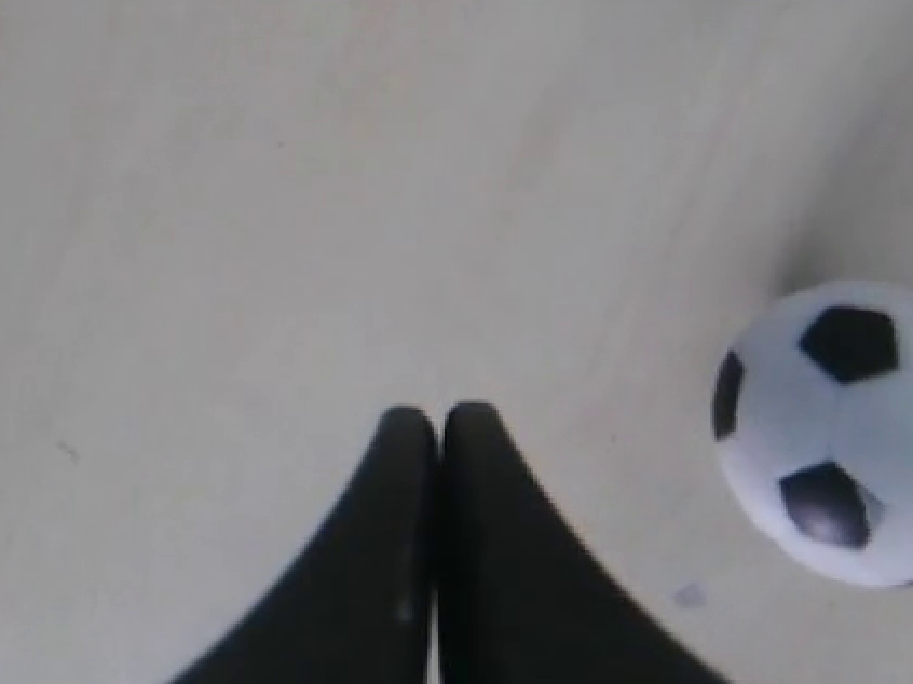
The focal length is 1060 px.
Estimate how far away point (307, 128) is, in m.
0.142
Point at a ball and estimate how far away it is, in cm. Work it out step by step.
Position in the image: (866, 400)
Edge pixels: (853, 282), (884, 587)
Span in the image = √((884 - 853)² + (587 - 282)²) = 307 px
True span ≈ 3.5 cm
Depth = focal length · true span / span in the image = 1060 · 3.5 / 307 = 12.1 cm
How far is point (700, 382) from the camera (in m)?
0.151
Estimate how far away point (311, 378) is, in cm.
15.3
